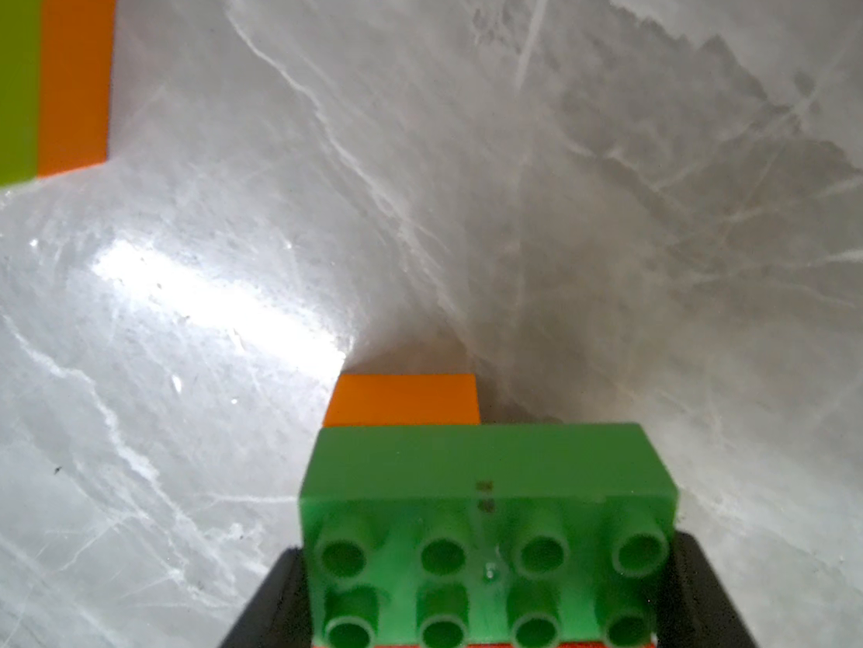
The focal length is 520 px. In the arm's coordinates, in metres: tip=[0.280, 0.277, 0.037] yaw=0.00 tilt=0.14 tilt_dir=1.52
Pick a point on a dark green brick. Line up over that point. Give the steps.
Dark green brick: at (473, 479)
Where the gripper would land: (444, 578)
Gap right in the image ≈ 0.005 m
Gap up in the image ≈ 0.021 m
Image right, in the arm's axes = (cos(yaw), sin(yaw)) = (cos(0.00), sin(0.00)) = (1.000, 0.000)
Image up, in the arm's axes = (-sin(yaw), cos(yaw)) = (0.000, 1.000)
Move = gap right * image right + gap up * image up = 0.005 * (1.000, 0.000) + 0.021 * (0.000, 1.000) = (0.005, 0.021) m
Goal = tip + move = (0.280, 0.277) + (0.005, 0.021) = (0.285, 0.298) m
Length of the move = sqrt(0.005^2 + 0.021^2) = 0.022 m
Lined up before moving (within 0.02 m)? 0.022 >= 0.02, so no
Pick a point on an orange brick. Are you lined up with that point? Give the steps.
Orange brick: at (400, 399)
Where the gripper would land: (444, 578)
Gap right in the image ≈ -0.009 m
Gap up in the image ≈ 0.020 m
Image right, in the arm's axes = (cos(yaw), sin(yaw)) = (cos(0.00), sin(0.00)) = (1.000, 0.000)
Image up, in the arm's axes = (-sin(yaw), cos(yaw)) = (0.000, 1.000)
Move = gap right * image right + gap up * image up = -0.009 * (1.000, 0.000) + 0.020 * (0.000, 1.000) = (-0.009, 0.020) m
Goal = tip + move = (0.280, 0.277) + (-0.009, 0.020) = (0.271, 0.297) m
Length of the move = sqrt((-0.009)^2 + 0.020^2) = 0.022 m
Lined up (within 0.02 m)? 0.022 >= 0.02, so no
